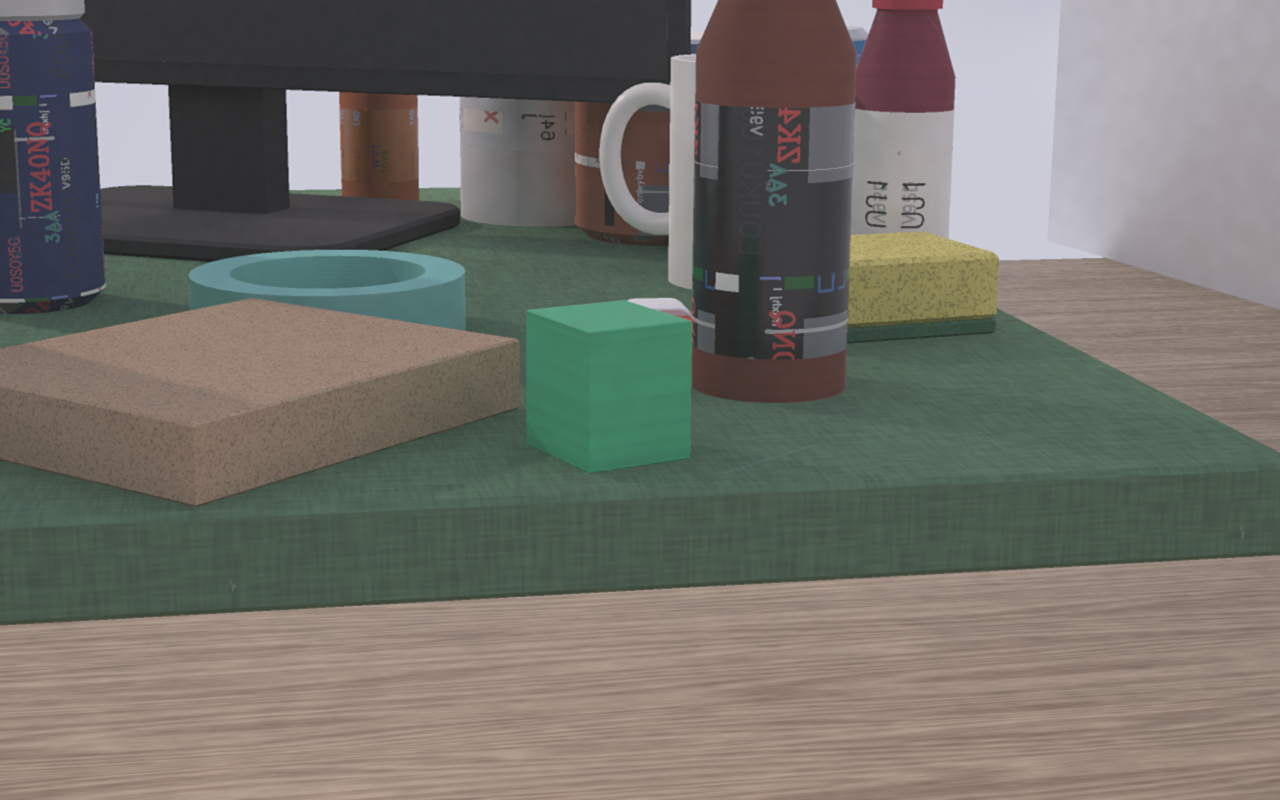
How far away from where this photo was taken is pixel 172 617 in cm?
275.8

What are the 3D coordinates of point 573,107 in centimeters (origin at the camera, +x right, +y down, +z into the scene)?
(-3.5, -15.4, 106.0)

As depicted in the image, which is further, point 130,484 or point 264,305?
point 264,305

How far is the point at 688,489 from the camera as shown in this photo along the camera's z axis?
57.8 centimetres

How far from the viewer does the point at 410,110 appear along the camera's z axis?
112.7cm

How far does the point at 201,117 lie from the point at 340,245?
0.145 meters

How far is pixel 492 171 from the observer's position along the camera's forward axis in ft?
3.512

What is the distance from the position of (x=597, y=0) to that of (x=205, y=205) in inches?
9.72

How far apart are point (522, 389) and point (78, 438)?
0.171 metres

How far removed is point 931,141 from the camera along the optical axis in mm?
848

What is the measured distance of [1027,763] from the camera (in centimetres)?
230.3

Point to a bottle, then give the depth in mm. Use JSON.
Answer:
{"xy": [903, 122], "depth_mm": 844}

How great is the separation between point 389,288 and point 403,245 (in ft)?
0.840

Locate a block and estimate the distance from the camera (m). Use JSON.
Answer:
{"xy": [608, 385], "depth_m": 0.589}

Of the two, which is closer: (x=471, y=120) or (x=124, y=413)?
(x=124, y=413)

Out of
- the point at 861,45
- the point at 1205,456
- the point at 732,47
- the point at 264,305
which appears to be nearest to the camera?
the point at 1205,456

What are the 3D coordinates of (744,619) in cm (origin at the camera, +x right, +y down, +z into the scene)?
(14.4, 30.2, 277.1)

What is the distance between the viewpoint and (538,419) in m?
0.616

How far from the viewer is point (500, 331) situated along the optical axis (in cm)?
79.6
